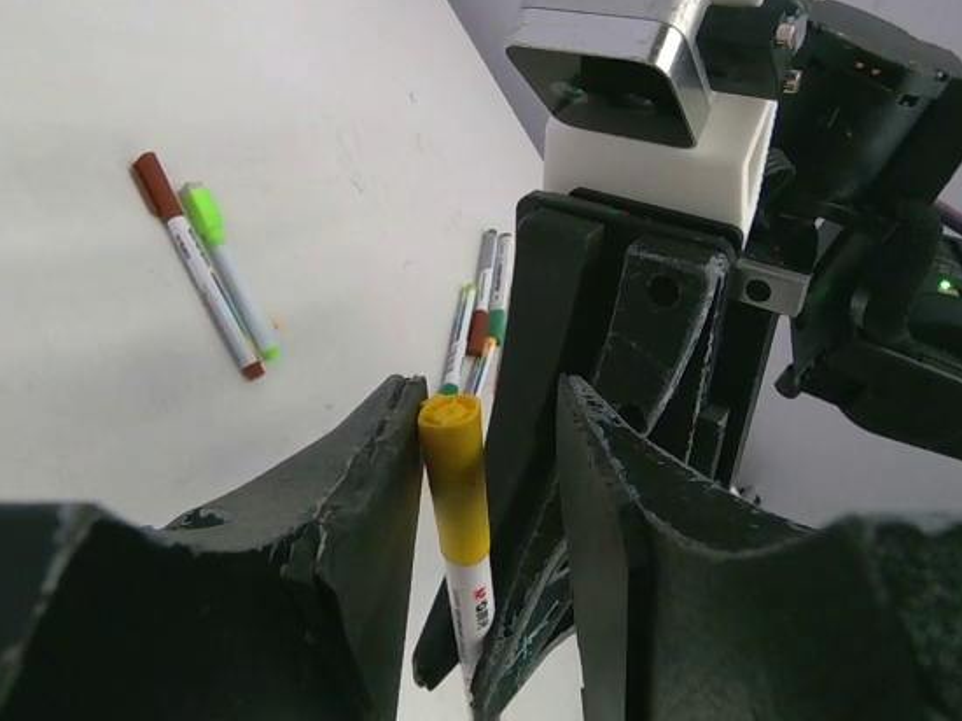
- Jaw opening for the yellow cap at <448, 419>? Reply in plain English.
- I'd put it at 10 mm.
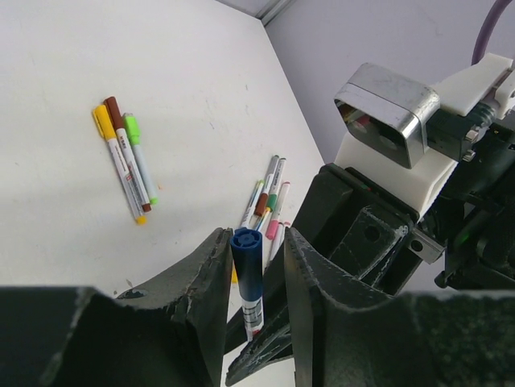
- Jaw opening for the blue pen cap at <247, 241>? Reply in plain English.
- I'd put it at 11 mm.
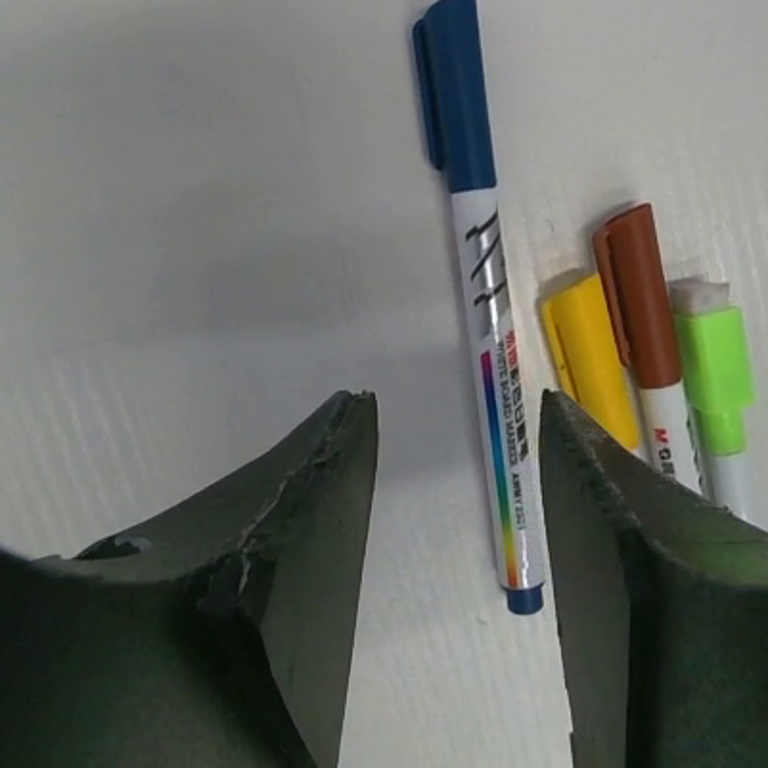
- Jaw opening for the brown cap at <627, 242>? Reply in plain English.
- I'd put it at 13 mm.
